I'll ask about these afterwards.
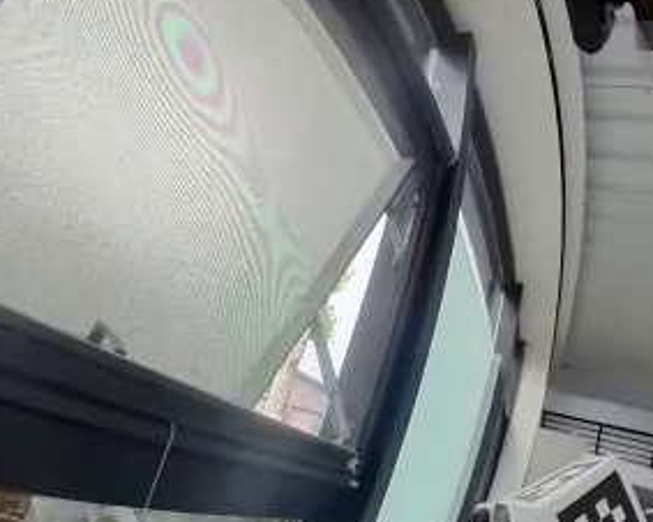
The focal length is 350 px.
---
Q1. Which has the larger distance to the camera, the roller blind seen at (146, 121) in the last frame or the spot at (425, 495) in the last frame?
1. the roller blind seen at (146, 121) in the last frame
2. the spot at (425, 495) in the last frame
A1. 2

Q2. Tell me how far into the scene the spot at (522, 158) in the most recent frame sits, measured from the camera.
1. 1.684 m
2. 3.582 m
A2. 1

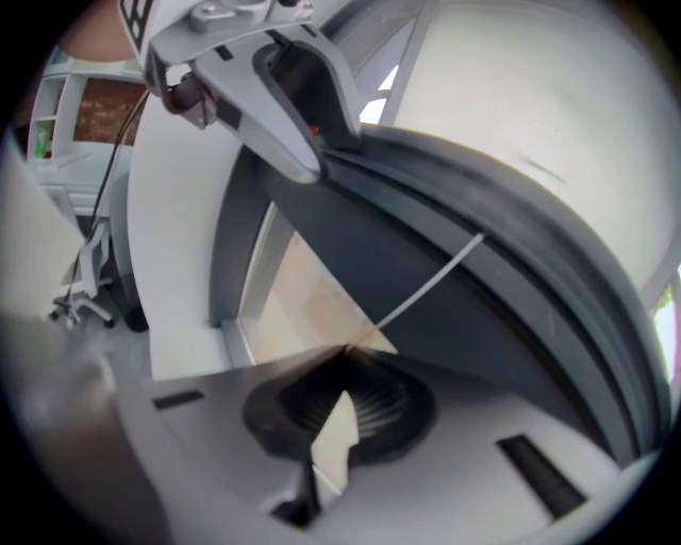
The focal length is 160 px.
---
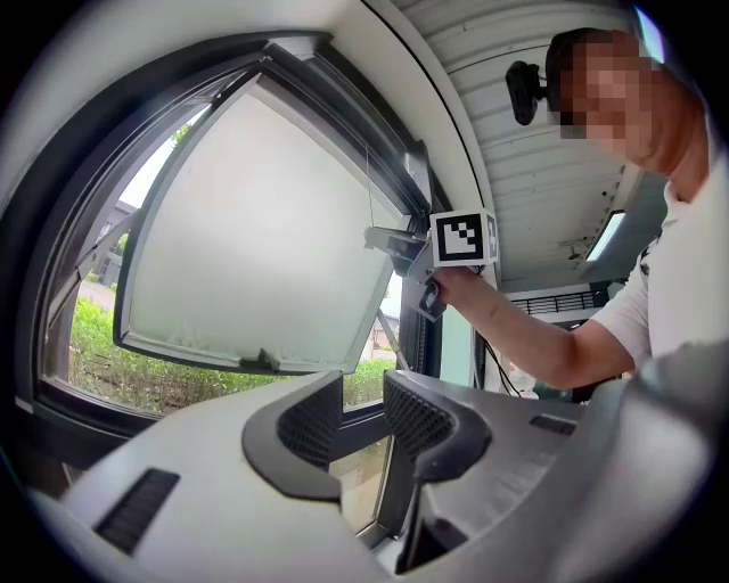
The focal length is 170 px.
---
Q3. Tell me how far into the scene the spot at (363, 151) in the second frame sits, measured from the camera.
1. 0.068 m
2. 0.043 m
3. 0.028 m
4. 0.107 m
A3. 4

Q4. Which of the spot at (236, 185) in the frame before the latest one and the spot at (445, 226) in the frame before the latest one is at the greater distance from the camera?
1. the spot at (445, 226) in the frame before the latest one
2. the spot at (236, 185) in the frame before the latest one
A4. 2

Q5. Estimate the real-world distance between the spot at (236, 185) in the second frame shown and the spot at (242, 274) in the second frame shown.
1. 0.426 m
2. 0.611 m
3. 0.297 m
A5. 3

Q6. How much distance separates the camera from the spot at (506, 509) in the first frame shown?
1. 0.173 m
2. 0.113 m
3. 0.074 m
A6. 1

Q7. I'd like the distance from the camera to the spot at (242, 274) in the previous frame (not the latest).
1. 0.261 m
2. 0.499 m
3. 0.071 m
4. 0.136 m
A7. 2

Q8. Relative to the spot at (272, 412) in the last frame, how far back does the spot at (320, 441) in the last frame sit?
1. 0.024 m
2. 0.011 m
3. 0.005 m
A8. 1

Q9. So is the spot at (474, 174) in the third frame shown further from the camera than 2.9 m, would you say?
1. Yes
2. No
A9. 2

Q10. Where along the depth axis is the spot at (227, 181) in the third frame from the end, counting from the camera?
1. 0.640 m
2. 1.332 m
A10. 1

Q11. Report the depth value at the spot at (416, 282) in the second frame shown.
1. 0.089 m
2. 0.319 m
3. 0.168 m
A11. 1

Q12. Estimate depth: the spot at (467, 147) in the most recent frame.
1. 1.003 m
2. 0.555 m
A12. 1

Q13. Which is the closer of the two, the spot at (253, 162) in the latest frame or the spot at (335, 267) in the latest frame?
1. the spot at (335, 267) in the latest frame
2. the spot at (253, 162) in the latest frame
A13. 2

